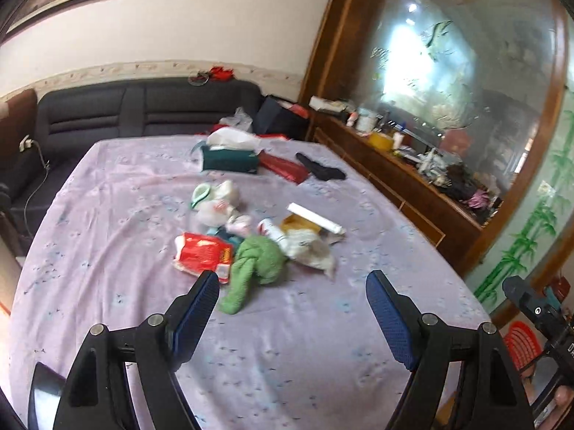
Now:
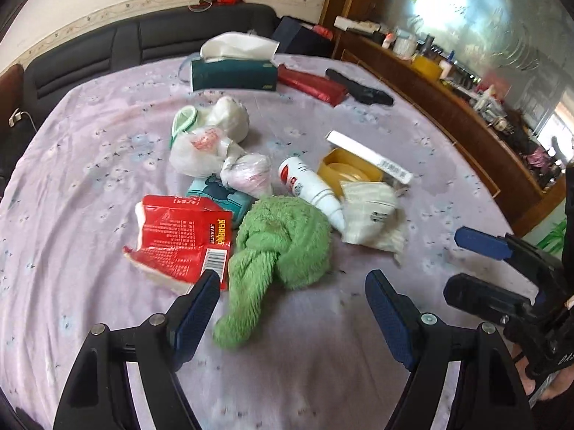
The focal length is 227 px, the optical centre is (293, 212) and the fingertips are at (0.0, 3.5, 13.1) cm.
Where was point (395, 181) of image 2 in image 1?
[329, 232]
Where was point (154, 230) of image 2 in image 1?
[188, 251]
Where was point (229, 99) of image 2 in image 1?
[230, 182]
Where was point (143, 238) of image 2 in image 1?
[181, 256]
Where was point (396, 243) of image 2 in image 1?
[325, 265]
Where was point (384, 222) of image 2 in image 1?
[310, 248]
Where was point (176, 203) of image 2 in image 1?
[202, 238]
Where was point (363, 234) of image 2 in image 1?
[295, 252]
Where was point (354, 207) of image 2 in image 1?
[292, 239]
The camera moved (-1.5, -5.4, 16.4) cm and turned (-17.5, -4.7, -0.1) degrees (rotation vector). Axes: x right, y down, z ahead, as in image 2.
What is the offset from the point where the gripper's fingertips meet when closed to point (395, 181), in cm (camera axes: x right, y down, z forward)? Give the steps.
In image 1: (329, 232)
Lens distortion: too large to triangulate
Depth ~ 24.4 cm
Right of the camera ~ 11.8 cm
Down from the camera ~ -3.6 cm
From the fingertips = (right, down, depth) - fingertips = (11.8, -3.6, 24.4) - (0.0, 3.5, 13.1) = (11.8, -7.1, 11.3) cm
Is that point where the fingertips would close? no
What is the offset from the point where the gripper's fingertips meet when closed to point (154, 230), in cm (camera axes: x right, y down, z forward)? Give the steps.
In image 1: (188, 251)
Lens distortion: too large to triangulate
Depth ~ 16.2 cm
Right of the camera ~ -11.5 cm
Down from the camera ~ 1.5 cm
From the fingertips = (right, down, depth) - fingertips = (-11.5, 1.5, 16.2) - (0.0, 3.5, 13.1) = (-11.5, -2.0, 3.1) cm
Is that point where the fingertips would close? no
